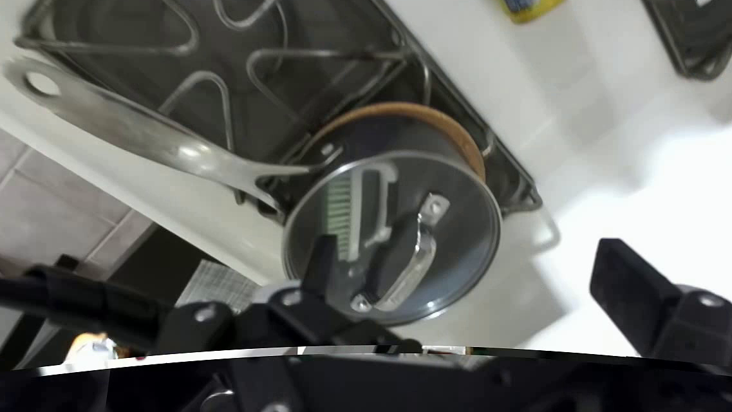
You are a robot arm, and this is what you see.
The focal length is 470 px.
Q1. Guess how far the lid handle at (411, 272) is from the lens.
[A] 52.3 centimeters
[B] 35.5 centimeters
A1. B

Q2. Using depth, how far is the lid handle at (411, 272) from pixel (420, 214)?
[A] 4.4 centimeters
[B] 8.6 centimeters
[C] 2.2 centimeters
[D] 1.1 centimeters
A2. A

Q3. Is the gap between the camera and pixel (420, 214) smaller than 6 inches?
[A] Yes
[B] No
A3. B

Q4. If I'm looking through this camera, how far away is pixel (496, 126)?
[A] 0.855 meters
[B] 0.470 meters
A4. B

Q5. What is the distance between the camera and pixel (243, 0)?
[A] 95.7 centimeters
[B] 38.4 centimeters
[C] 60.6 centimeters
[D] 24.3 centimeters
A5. B

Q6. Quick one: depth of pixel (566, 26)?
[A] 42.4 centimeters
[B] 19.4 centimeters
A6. A

